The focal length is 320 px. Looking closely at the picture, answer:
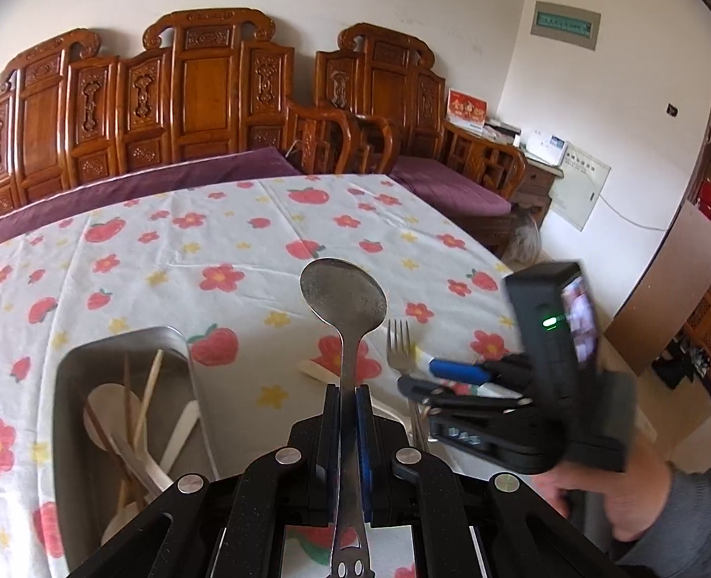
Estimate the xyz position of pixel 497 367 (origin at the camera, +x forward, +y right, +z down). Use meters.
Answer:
(0.224, 0.111, 0.059)

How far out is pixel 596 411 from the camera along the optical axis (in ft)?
0.38

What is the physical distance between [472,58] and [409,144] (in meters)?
0.75

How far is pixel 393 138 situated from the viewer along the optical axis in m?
0.80

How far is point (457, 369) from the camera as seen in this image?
243mm

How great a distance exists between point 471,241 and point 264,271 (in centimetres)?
38.1

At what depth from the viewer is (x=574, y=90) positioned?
3.910 ft

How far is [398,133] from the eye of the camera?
0.81m

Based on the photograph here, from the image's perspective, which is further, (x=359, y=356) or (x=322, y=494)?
(x=359, y=356)

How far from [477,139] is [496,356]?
1288mm

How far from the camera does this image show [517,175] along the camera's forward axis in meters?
1.15

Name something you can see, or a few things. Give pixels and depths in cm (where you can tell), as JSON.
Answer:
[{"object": "steel tray", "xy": [66, 377]}, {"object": "metal spoon", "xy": [343, 300], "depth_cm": 15.6}, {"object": "counter", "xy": [225, 223], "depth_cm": 45.8}]

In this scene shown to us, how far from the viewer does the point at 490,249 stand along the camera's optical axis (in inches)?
49.75

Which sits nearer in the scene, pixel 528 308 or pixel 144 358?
pixel 528 308

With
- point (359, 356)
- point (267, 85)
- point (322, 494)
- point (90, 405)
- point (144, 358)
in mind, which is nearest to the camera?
point (322, 494)

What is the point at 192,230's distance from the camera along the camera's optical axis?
16.97 inches

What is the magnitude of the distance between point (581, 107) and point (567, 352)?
189.7cm

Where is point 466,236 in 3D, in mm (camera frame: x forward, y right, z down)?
(573, 212, -103)
